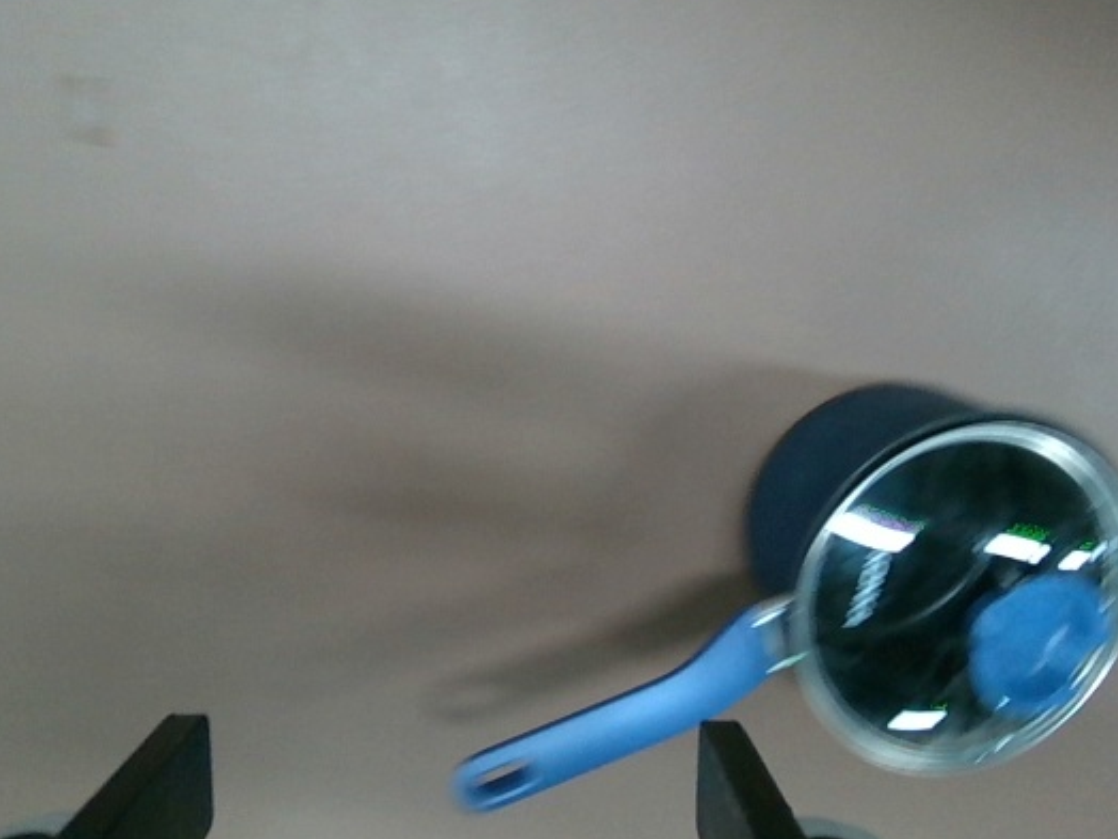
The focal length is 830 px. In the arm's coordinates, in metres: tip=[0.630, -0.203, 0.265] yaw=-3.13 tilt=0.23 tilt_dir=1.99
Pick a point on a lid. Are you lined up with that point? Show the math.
Lid: pixel (969, 581)
Going straight down, the gripper lands at: (439, 386)
Offset right in the picture ≈ 0.240 m
Offset up in the picture ≈ -0.080 m
Picture right, in the arm's axes = (cos(yaw), sin(yaw)) = (cos(-3.13), sin(-3.13)) = (-1.000, -0.012)
Picture up, in the arm's axes = (-sin(yaw), cos(yaw)) = (0.012, -1.000)
Move = offset right * picture right + offset up * picture up = 0.240 * (-1.000, -0.012) + (-0.080) * (0.012, -1.000) = (-0.241, 0.077) m
New position = tip + move = (0.630, -0.203) + (-0.241, 0.077) = (0.389, -0.126) m
Distance to move = sqrt((-0.241)^2 + 0.077^2) = 0.253 m
Lined up (within 0.02 m)? 0.253 >= 0.02, so no
